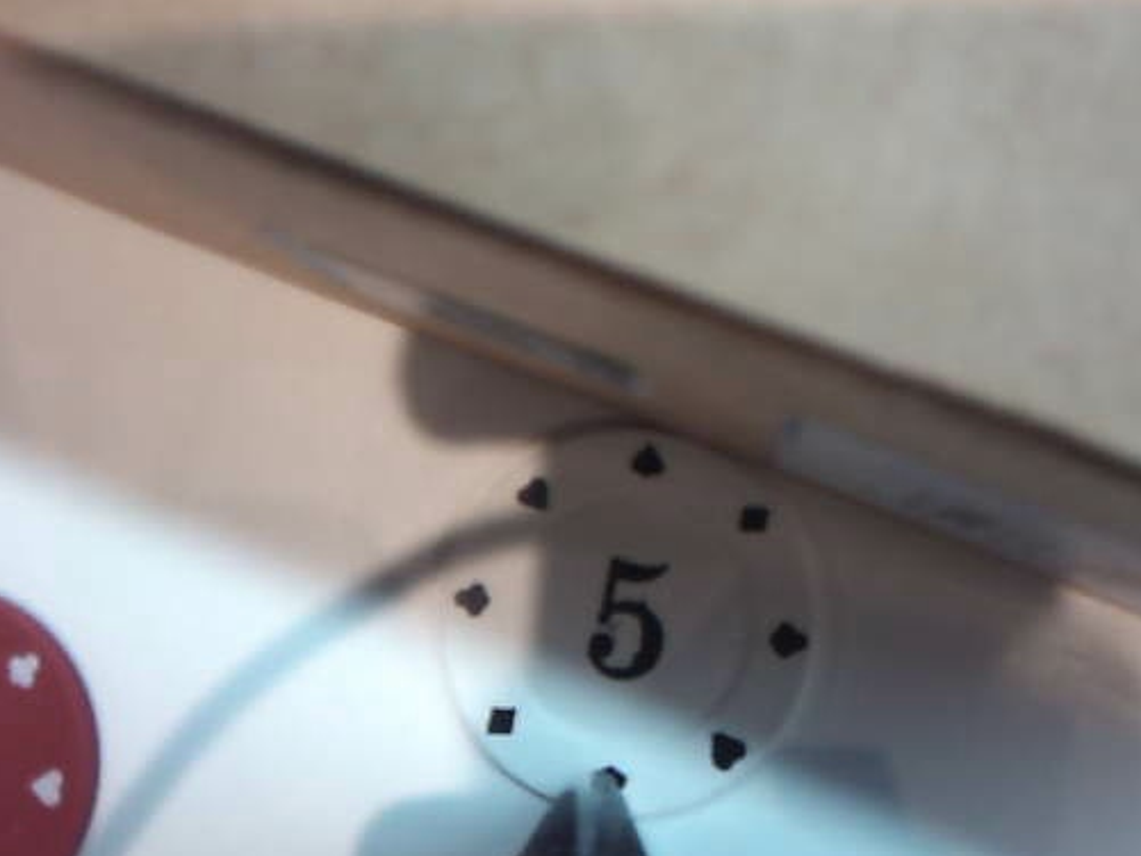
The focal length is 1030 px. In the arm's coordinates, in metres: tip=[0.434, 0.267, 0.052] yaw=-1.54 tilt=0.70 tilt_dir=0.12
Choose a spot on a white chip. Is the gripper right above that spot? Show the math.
White chip: at (631, 627)
Spot straight below the gripper: (605, 775)
Error right in the picture ≈ 0.002 m
Error up in the picture ≈ 0.014 m
Picture right, in the arm's axes = (cos(yaw), sin(yaw)) = (cos(-1.54), sin(-1.54)) = (0.031, -1.000)
Picture up, in the arm's axes = (-sin(yaw), cos(yaw)) = (1.000, 0.031)
Move = error right × picture right + error up × picture up = 0.002 × (0.031, -1.000) + 0.014 × (1.000, 0.031) = (0.014, -0.002) m
New position = tip + move = (0.434, 0.267) + (0.014, -0.002) = (0.448, 0.265) m
Distance to move = √(0.014² + (-0.002)²) = 0.014 m
Lined up (within 0.02 m)? 0.014 < 0.02, so yes
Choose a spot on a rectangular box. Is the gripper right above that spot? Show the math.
Rectangular box: at (903, 192)
Spot straight below the gripper: (605, 775)
Error right in the picture ≈ 0.021 m
Error up in the picture ≈ 0.037 m
Picture right, in the arm's axes = (cos(yaw), sin(yaw)) = (cos(-1.54), sin(-1.54)) = (0.031, -1.000)
Picture up, in the arm's axes = (-sin(yaw), cos(yaw)) = (1.000, 0.031)
Move = error right × picture right + error up × picture up = 0.021 × (0.031, -1.000) + 0.037 × (1.000, 0.031) = (0.038, -0.020) m
New position = tip + move = (0.434, 0.267) + (0.038, -0.020) = (0.472, 0.247) m
Distance to move = √(0.038² + (-0.020)²) = 0.043 m
Lined up (within 0.02 m)? 0.043 ≥ 0.02, so no
